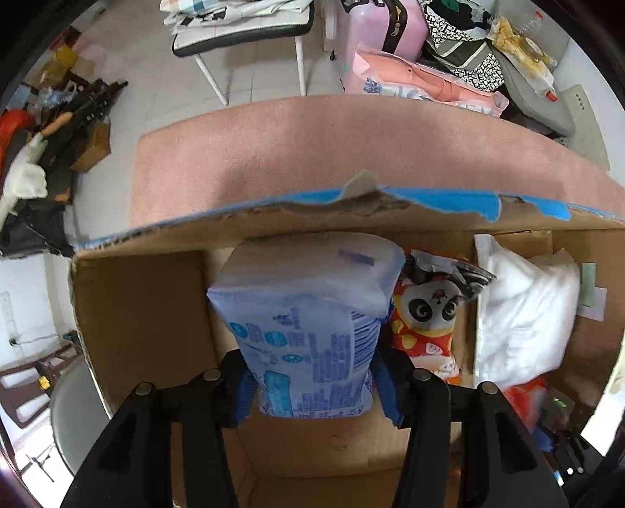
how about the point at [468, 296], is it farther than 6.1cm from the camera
yes
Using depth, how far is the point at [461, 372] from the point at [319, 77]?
about 108.9cm
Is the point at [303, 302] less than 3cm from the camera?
no
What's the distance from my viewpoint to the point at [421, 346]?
about 10.7cm
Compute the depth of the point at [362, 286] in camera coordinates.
about 6.9cm
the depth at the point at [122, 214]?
about 87.4cm
